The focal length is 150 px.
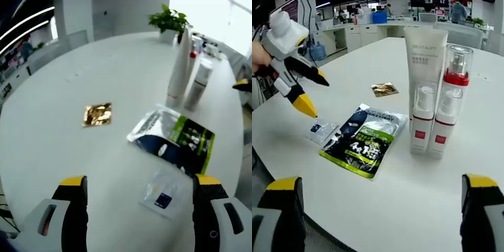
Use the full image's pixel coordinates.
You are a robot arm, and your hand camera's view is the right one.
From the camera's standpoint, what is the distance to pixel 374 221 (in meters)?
0.166

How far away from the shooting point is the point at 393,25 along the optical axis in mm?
2107

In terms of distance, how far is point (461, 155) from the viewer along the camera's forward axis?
8.84 inches

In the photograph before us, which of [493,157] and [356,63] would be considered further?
[356,63]

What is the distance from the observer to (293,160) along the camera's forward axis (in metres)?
0.250

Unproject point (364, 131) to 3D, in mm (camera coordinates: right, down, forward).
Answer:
(-27, 10, 288)

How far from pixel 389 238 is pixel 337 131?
22.2cm

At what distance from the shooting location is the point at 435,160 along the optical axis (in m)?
0.226

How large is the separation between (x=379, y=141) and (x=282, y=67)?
0.729 feet

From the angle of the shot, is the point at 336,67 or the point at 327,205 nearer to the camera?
the point at 327,205

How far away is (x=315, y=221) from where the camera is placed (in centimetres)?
16.5

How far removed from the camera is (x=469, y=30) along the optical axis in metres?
0.811

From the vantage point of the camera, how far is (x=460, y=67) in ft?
0.529

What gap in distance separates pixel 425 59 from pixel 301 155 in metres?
0.273

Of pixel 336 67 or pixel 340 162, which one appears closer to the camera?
pixel 340 162

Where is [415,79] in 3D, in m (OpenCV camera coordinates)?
(0.055, -0.066, 0.202)

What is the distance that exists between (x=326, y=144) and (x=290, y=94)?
11.6cm
